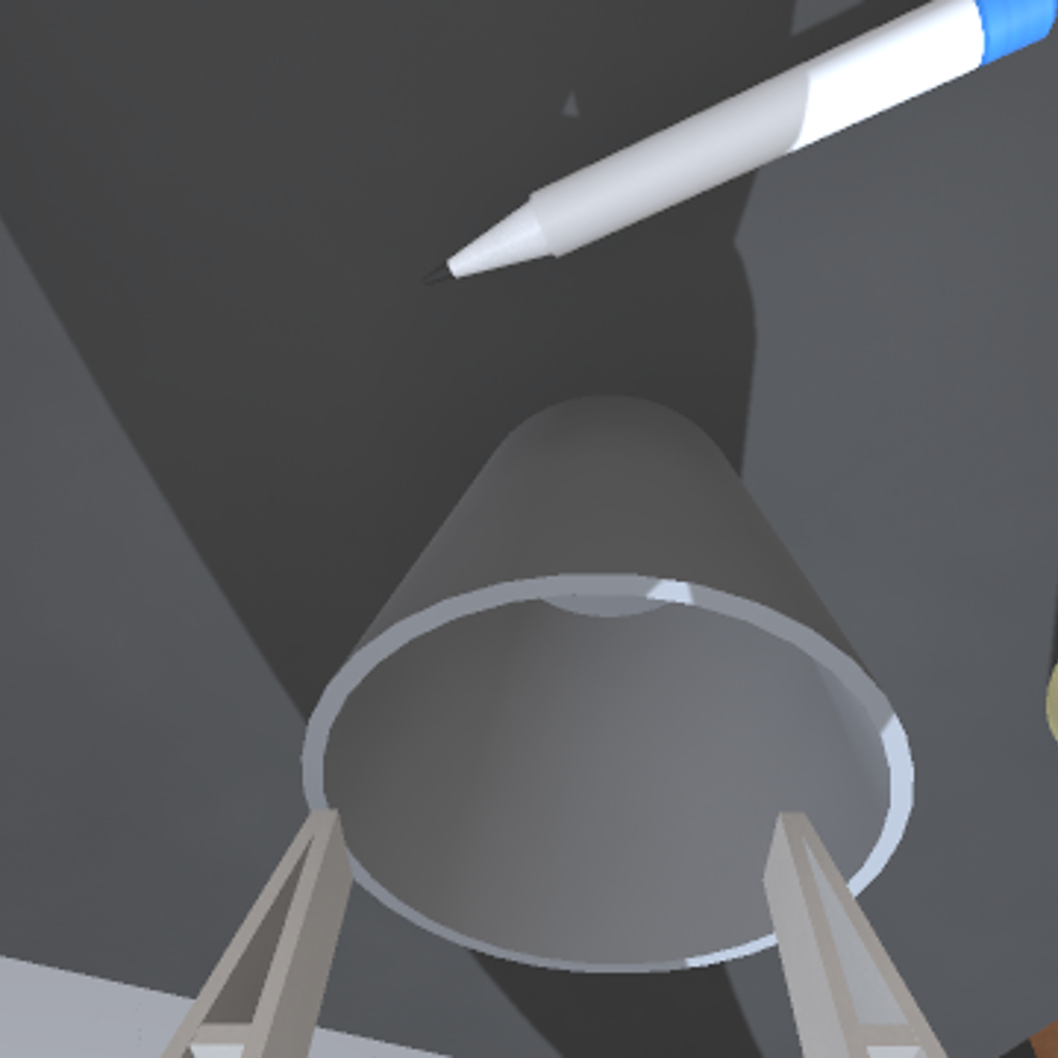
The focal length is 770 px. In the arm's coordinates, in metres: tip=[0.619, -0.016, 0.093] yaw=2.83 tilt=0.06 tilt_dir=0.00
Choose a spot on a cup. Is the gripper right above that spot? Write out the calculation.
Cup: at (603, 709)
Spot straight below the gripper: (580, 541)
Gap right in the picture ≈ 0.007 m
Gap up in the picture ≈ -0.028 m
Picture right, in the arm's axes = (cos(yaw), sin(yaw)) = (cos(2.83), sin(2.83)) = (-0.952, 0.307)
Picture up, in the arm's axes = (-sin(yaw), cos(yaw)) = (-0.307, -0.952)
Move = gap right × picture right + gap up × picture up = 0.007 × (-0.952, 0.307) + (-0.028) × (-0.307, -0.952) = (0.002, 0.029) m
New position = tip + move = (0.619, -0.016) + (0.002, 0.029) = (0.621, 0.013) m
Length of the move = √(0.002² + 0.029²) = 0.029 m
Lined up (within 0.02 m)? 0.029 ≥ 0.02, so no
